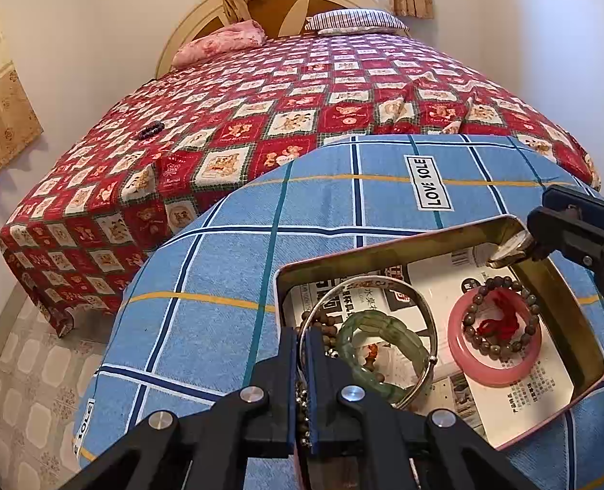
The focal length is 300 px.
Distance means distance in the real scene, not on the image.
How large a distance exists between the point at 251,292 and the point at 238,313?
0.02 m

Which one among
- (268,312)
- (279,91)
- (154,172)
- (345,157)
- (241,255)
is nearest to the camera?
(268,312)

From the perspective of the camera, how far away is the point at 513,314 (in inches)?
6.77

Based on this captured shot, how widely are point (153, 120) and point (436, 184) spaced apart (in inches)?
31.50

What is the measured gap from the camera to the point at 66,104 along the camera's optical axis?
146.4 cm

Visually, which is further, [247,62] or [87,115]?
[87,115]

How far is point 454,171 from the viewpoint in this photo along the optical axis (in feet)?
0.99

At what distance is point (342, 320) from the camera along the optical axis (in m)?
0.21

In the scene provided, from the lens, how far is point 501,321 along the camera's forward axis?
0.17m

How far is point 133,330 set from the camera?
22.1 cm

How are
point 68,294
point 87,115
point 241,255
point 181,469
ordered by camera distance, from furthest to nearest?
point 87,115 → point 68,294 → point 241,255 → point 181,469

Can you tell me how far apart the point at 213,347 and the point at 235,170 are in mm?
290

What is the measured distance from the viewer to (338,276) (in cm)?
21.7

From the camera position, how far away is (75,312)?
1.04m

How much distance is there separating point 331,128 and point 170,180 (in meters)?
0.27

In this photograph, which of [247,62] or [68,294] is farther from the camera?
[247,62]

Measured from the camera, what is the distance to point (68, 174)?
0.63 m

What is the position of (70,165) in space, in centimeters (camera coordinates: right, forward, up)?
(-71.9, 68.8, 26.0)

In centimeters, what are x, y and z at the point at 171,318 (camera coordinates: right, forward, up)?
(-10.9, 22.3, -6.0)

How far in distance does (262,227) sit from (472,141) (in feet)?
0.99

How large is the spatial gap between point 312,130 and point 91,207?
43.9 cm

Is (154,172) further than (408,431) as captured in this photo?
Yes

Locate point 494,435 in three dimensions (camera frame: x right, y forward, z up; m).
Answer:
(0.123, 0.127, -0.118)
